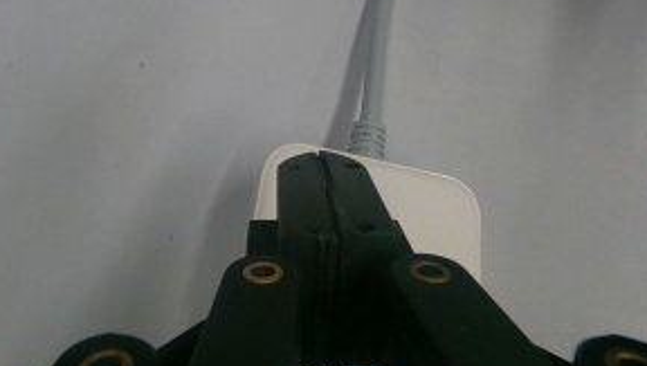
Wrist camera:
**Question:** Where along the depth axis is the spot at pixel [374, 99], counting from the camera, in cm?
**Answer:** 19.8 cm

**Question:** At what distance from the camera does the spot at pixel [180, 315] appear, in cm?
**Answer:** 15.6 cm

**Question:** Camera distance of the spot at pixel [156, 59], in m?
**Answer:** 0.179 m

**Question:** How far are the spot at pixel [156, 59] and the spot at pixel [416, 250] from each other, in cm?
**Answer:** 11.7 cm

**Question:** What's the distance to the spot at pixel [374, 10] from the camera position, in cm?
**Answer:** 21.1 cm

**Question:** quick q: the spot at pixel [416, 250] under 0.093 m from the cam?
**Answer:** No

